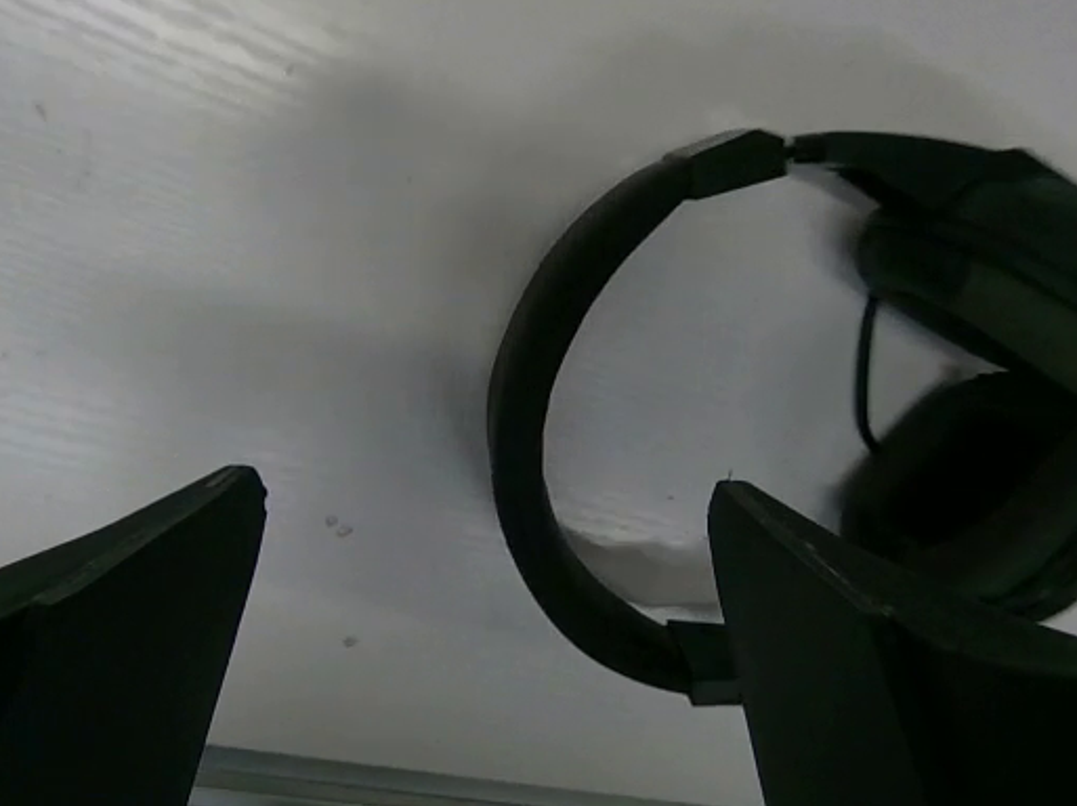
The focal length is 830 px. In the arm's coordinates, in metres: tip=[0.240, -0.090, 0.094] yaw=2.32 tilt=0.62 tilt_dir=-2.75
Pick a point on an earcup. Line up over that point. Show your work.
Earcup: at (1006, 490)
Going straight down, the gripper lands at: (416, 361)
Error right in the picture: about 0.158 m
Error up in the picture: about -0.032 m
Picture right, in the arm's axes = (cos(yaw), sin(yaw)) = (cos(2.32), sin(2.32)) = (-0.681, 0.732)
Picture up, in the arm's axes = (-sin(yaw), cos(yaw)) = (-0.732, -0.681)
Move = error right * picture right + error up * picture up = 0.158 * (-0.681, 0.732) + (-0.032) * (-0.732, -0.681) = (-0.084, 0.137) m
New position = tip + move = (0.240, -0.090) + (-0.084, 0.137) = (0.156, 0.047) m
Distance to move = sqrt((-0.084)^2 + 0.137^2) = 0.161 m
Lined up before the move (within 0.02 m)? 0.161 >= 0.02, so no
